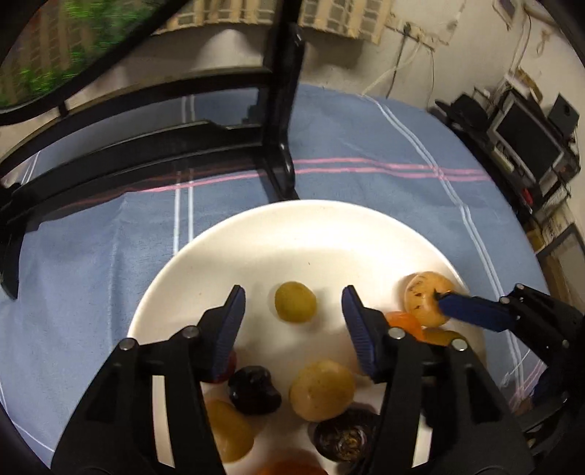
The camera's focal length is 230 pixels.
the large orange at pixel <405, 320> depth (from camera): 12.1 centimetres.
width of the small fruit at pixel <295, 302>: 2.7 centimetres.
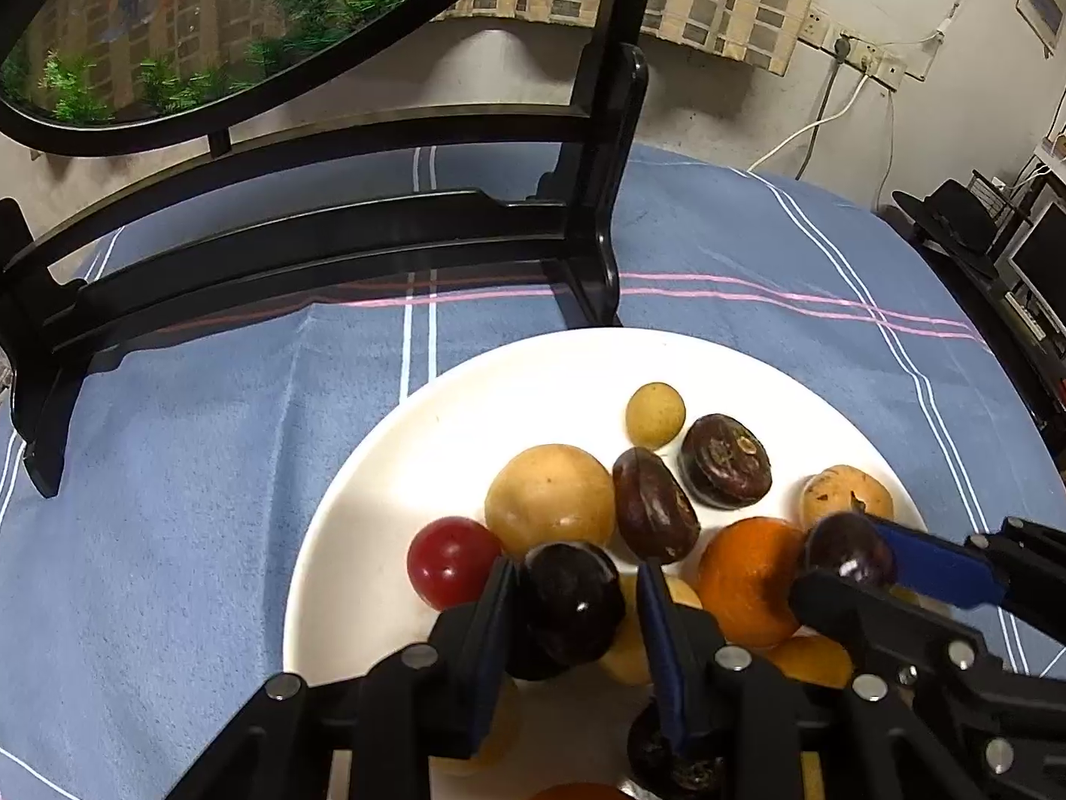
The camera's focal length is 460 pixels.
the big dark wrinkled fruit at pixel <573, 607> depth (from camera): 10.8 centimetres.
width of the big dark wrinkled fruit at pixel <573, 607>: 2.6 centimetres.
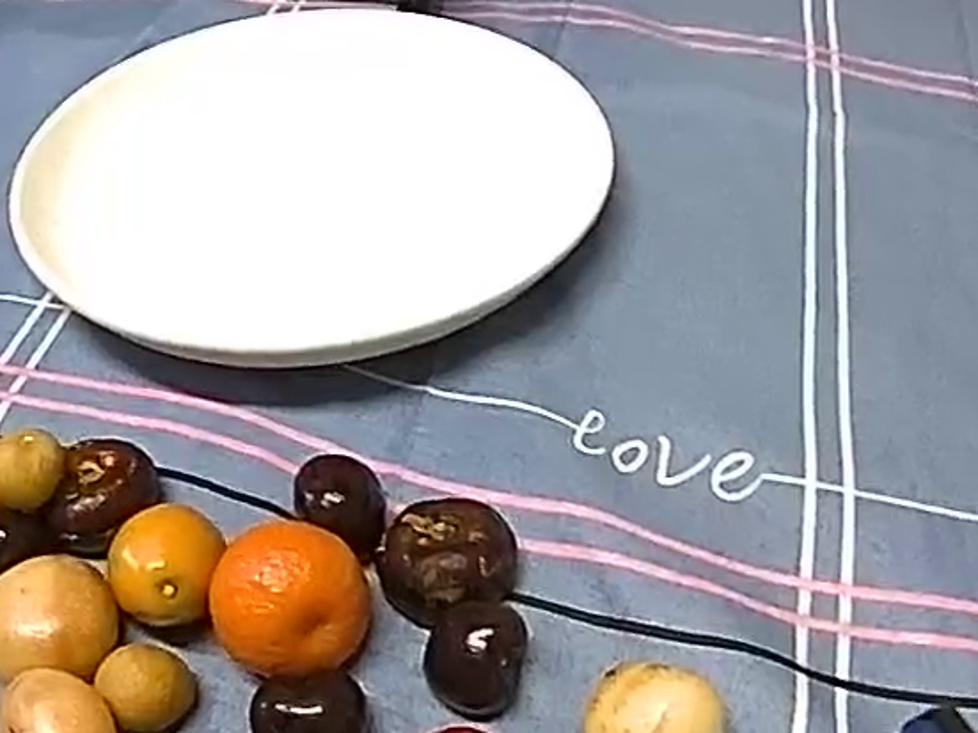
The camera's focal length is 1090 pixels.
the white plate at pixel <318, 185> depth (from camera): 47.7 centimetres.
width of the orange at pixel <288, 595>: 4.6 centimetres.
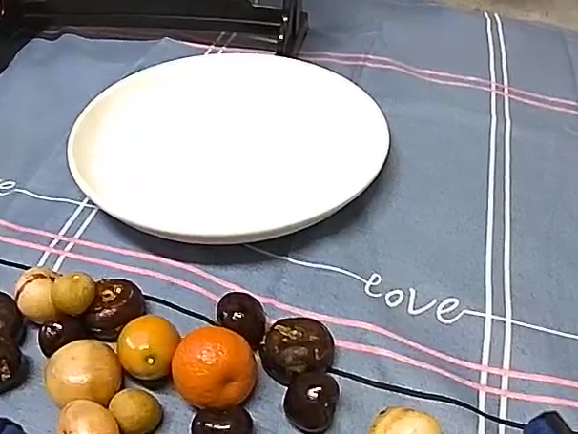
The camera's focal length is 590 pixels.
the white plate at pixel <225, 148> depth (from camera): 48.5 centimetres.
